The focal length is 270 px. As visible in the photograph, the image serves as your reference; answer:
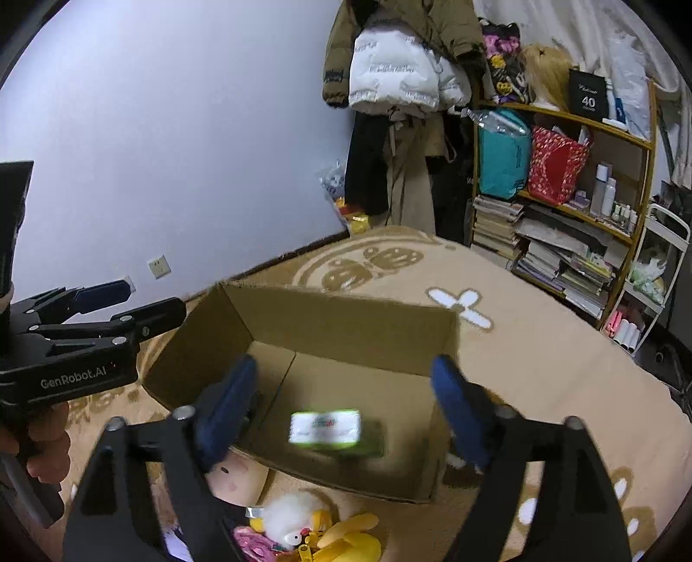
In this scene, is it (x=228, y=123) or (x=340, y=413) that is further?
(x=228, y=123)

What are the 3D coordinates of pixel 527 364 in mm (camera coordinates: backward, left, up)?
(-264, -226, -95)

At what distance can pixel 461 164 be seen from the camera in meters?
0.999

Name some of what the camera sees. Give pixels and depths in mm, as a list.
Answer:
- blurred green-white pack (327,428): 173 mm

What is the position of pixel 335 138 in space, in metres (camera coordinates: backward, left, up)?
(-1.144, 0.045, 0.716)

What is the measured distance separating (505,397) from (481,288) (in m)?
0.196

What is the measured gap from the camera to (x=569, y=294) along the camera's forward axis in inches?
29.75

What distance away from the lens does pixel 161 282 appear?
1.040 metres

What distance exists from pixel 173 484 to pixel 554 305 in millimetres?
481

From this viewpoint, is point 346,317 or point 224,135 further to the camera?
point 224,135

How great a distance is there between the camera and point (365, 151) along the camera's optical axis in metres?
0.966

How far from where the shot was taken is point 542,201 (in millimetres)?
718

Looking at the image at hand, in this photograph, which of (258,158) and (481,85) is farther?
(258,158)

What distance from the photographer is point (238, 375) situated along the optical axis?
0.094 metres

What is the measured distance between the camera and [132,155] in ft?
2.370

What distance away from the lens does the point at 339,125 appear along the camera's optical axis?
1.120 metres

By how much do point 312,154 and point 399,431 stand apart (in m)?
1.199

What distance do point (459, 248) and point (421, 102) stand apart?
496 millimetres
